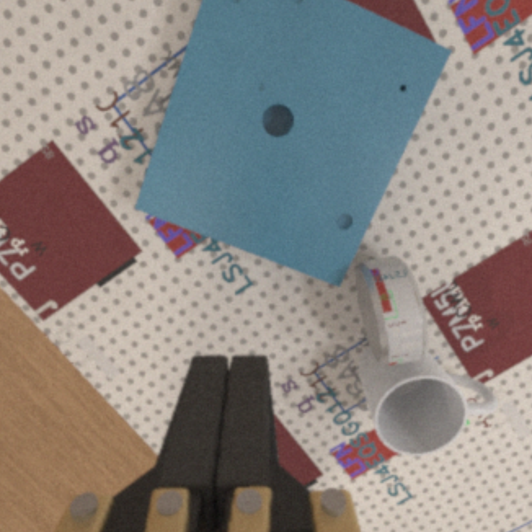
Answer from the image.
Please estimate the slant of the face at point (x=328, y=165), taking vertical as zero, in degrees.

90

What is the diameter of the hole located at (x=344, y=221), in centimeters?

1.3

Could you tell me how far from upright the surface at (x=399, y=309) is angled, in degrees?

64

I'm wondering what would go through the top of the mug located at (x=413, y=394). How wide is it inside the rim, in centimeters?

6.9

